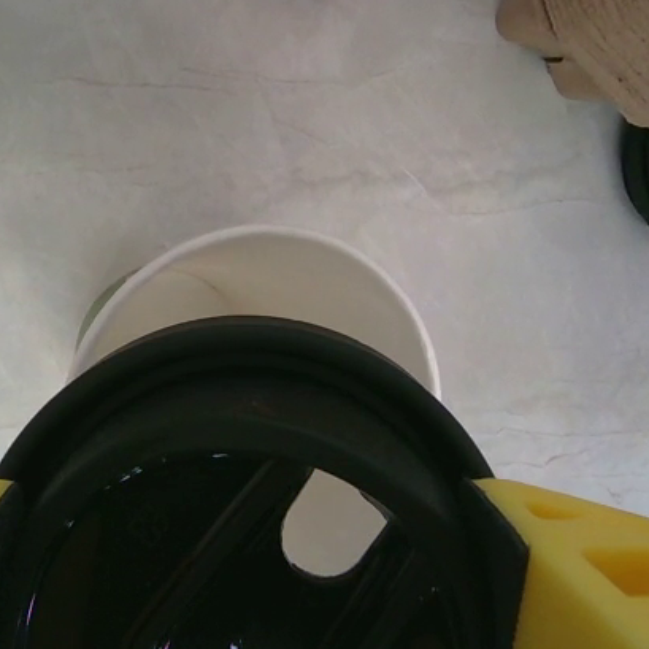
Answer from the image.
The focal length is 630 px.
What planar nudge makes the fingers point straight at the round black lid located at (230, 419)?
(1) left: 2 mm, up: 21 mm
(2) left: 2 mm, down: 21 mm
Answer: (1)
